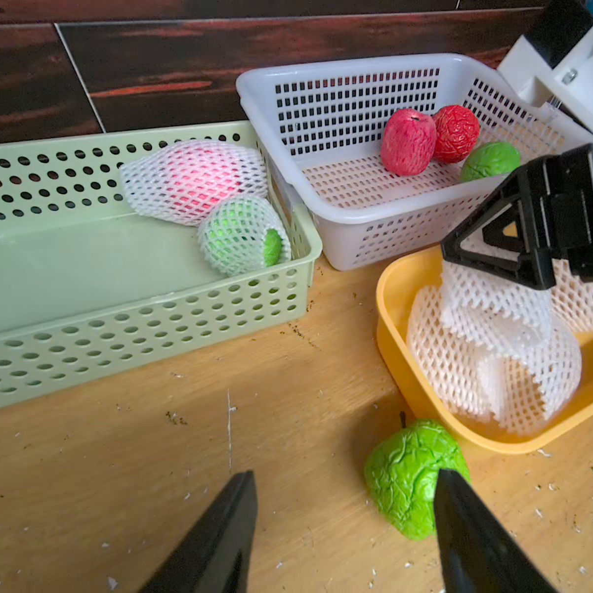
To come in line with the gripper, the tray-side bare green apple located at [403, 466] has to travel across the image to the left.
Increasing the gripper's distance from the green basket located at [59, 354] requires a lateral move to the right.
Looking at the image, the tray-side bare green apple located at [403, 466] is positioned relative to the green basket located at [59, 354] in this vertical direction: down.
